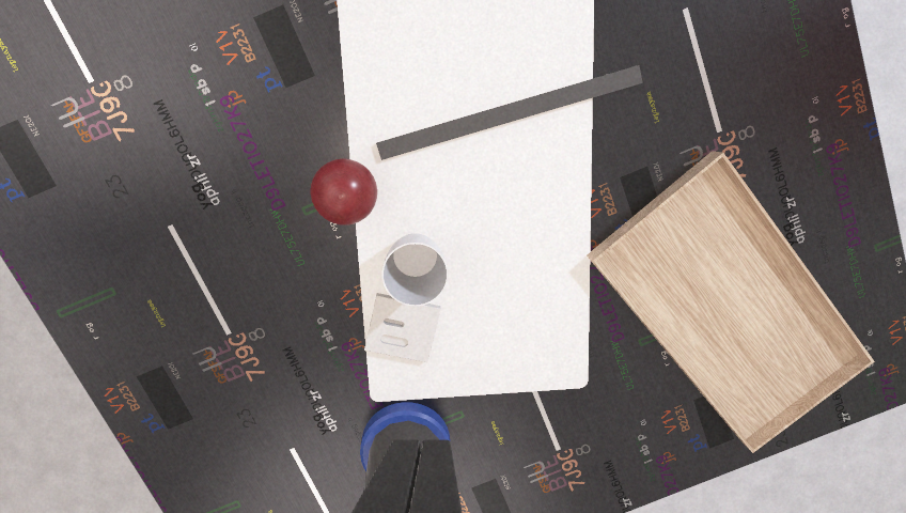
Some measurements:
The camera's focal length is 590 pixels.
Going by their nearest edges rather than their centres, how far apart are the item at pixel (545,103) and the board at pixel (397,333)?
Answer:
5 inches
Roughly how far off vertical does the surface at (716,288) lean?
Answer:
90°
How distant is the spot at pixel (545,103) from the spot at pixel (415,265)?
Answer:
7 inches
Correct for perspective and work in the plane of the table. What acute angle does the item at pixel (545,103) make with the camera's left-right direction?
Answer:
16°
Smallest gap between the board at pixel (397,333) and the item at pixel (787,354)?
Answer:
6 inches
